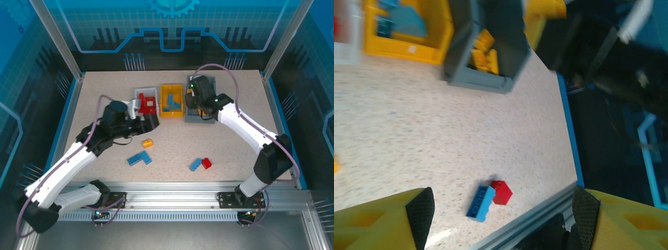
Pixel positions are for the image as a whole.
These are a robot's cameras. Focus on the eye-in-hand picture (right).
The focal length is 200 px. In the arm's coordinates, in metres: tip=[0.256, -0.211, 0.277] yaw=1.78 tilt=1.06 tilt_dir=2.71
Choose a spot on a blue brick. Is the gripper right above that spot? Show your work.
Blue brick: pixel (480, 203)
Going straight down, the gripper lands at: (360, 189)
Gap right in the image: about 0.189 m
Gap up in the image: about -0.025 m
Image right, in the arm's axes = (cos(yaw), sin(yaw)) = (cos(1.78), sin(1.78)) = (-0.208, 0.978)
Image up, in the arm's axes = (-sin(yaw), cos(yaw)) = (-0.978, -0.208)
Move = gap right * image right + gap up * image up = 0.189 * (-0.208, 0.978) + (-0.025) * (-0.978, -0.208) = (-0.015, 0.190) m
Target = tip + move = (0.256, -0.211) + (-0.015, 0.190) = (0.241, -0.021) m
Distance to move = sqrt((-0.015)^2 + 0.190^2) = 0.191 m
Lined up (within 0.02 m)? 0.191 >= 0.02, so no
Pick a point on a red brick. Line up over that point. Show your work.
Red brick: pixel (502, 192)
Going straight down, the gripper lands at: (360, 189)
Gap right in the image: about 0.240 m
Gap up in the image: about -0.006 m
Image right, in the arm's axes = (cos(yaw), sin(yaw)) = (cos(1.78), sin(1.78)) = (-0.208, 0.978)
Image up, in the arm's axes = (-sin(yaw), cos(yaw)) = (-0.978, -0.208)
Move = gap right * image right + gap up * image up = 0.240 * (-0.208, 0.978) + (-0.006) * (-0.978, -0.208) = (-0.044, 0.236) m
Target = tip + move = (0.256, -0.211) + (-0.044, 0.236) = (0.212, 0.025) m
Distance to move = sqrt((-0.044)^2 + 0.236^2) = 0.240 m
Lined up before moving (within 0.02 m)? 0.240 >= 0.02, so no
